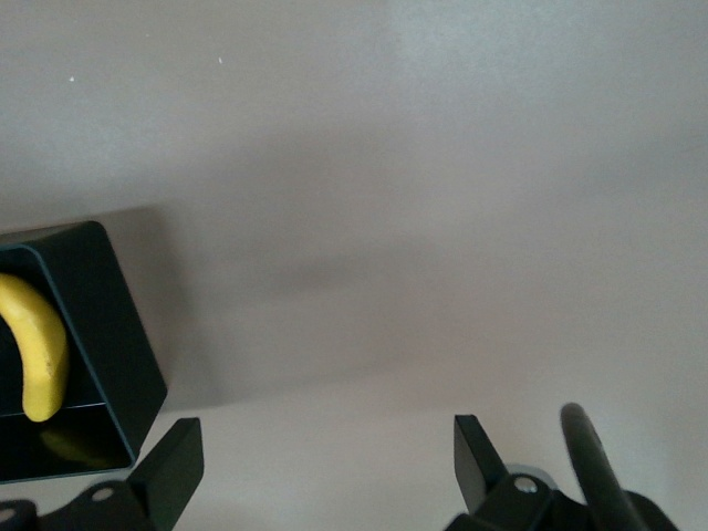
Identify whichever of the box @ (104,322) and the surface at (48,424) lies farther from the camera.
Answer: the surface at (48,424)
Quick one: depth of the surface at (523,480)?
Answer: around 10 centimeters
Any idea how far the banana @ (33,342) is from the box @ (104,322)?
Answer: around 11 centimeters
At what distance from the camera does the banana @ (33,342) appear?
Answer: around 44 centimeters
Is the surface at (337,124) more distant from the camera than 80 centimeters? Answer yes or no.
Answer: no
